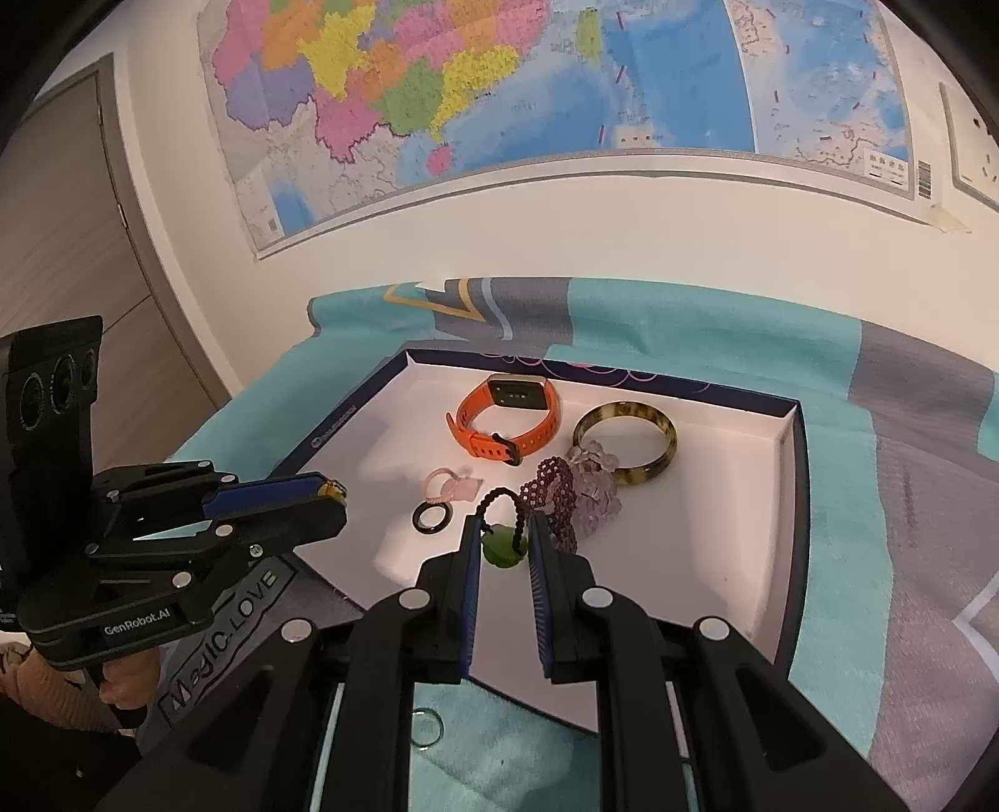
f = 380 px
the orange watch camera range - 0.260 m
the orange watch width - 0.067 m
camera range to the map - 0.303 m
